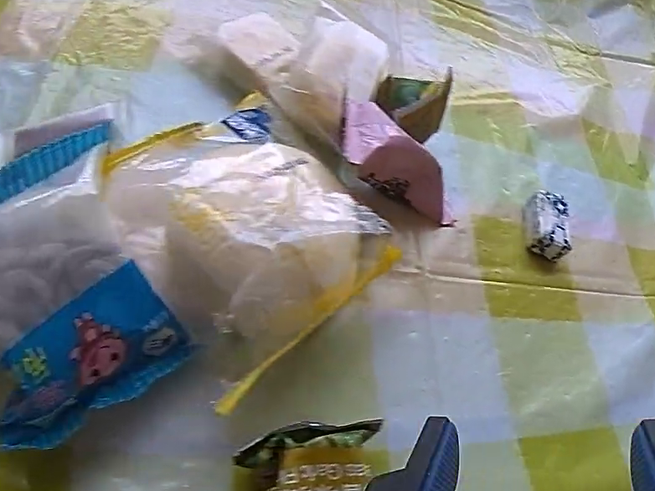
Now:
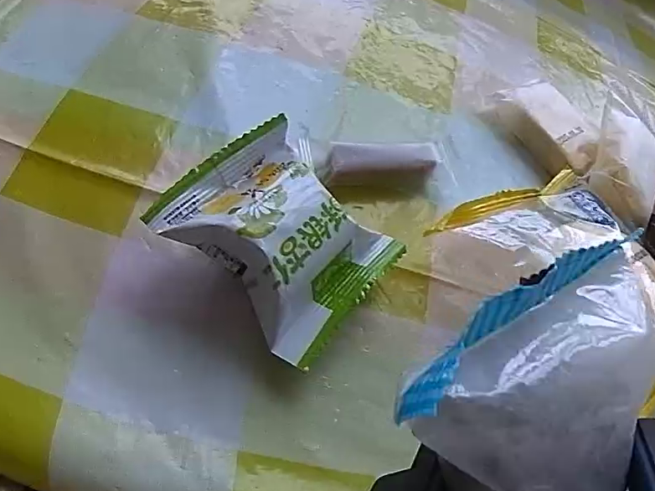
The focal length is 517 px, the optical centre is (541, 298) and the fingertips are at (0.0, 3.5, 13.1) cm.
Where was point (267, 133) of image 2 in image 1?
out of view
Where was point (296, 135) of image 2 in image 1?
out of view
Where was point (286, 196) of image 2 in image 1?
out of view
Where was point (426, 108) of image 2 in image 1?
[127, 70]
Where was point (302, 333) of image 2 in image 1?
out of view
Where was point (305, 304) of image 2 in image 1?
out of view
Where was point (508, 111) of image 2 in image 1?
[210, 51]
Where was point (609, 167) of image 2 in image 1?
[295, 79]
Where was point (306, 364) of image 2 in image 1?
out of view
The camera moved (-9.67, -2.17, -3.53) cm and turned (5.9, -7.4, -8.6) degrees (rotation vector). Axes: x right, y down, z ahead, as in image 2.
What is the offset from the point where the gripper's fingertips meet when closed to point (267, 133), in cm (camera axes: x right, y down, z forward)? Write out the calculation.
In image 1: out of view, so can't triangulate
Depth ≈ 14.3 cm
Right of the camera ≈ -8.8 cm
Down from the camera ≈ -5.3 cm
From the fingertips = (right, down, depth) - fingertips = (-8.8, -5.3, 14.3) - (0.0, 3.5, 13.1) = (-8.8, -8.8, 1.2) cm
Is that point where the fingertips would close? no
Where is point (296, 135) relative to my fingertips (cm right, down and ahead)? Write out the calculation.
In image 1: out of view, so can't triangulate
Depth ≈ 18.1 cm
Right of the camera ≈ -9.7 cm
Down from the camera ≈ -6.5 cm
From the fingertips = (right, down, depth) - fingertips = (-9.7, -6.5, 18.1) - (0.0, 3.5, 13.1) = (-9.7, -10.0, 5.0) cm
Is that point where the fingertips would close? no
